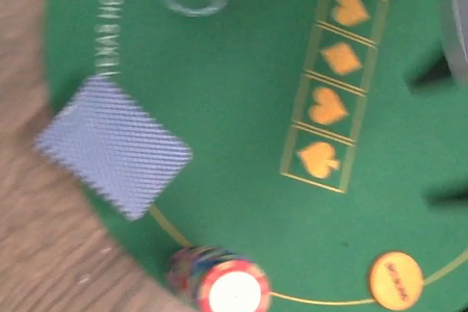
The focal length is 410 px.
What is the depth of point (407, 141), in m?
0.355
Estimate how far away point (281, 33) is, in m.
0.338
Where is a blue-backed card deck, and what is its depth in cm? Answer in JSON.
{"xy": [104, 137], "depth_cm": 27.8}
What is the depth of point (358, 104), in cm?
34.8
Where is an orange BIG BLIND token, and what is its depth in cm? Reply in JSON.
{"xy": [395, 278], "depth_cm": 34.5}
